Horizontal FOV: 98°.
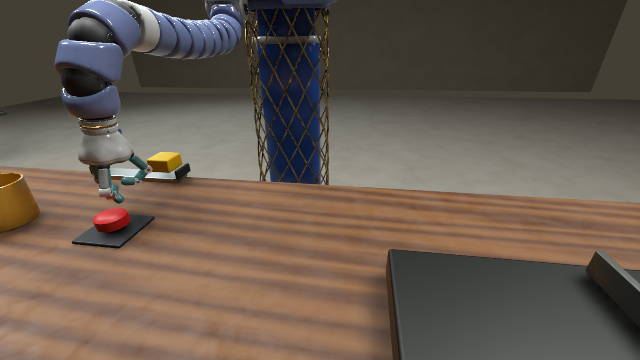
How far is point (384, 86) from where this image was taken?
24.305 ft

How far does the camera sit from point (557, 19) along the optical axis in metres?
6.264

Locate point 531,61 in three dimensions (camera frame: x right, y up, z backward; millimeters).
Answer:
(5018, 2812, -6685)

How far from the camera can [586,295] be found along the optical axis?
34.6 cm

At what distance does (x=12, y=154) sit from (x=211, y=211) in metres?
4.471

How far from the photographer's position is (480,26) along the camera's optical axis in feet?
21.417

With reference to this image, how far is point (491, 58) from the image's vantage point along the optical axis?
677.7 cm

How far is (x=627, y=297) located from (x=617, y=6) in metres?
9.132

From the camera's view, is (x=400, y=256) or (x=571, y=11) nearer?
(x=400, y=256)

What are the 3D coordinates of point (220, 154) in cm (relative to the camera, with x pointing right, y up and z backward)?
(-117.5, 30.1, -332.6)

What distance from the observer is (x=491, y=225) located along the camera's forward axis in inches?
22.12

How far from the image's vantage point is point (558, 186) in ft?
8.262

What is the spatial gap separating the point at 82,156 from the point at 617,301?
84.2 cm

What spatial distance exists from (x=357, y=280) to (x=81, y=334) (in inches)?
14.74

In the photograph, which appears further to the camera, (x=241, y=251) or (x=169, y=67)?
(x=169, y=67)

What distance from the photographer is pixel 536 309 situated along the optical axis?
0.329 meters

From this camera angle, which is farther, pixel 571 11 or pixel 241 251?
pixel 571 11

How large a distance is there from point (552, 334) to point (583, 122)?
5725 mm

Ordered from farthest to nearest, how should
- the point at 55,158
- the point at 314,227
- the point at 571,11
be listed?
the point at 571,11
the point at 55,158
the point at 314,227

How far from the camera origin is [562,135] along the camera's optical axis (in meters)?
3.824

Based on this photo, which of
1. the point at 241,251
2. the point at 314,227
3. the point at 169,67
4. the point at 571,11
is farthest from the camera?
the point at 169,67

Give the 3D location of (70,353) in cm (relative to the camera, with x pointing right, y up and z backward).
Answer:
(-30.1, -20.9, -34.0)

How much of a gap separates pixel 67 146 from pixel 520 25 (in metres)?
8.856
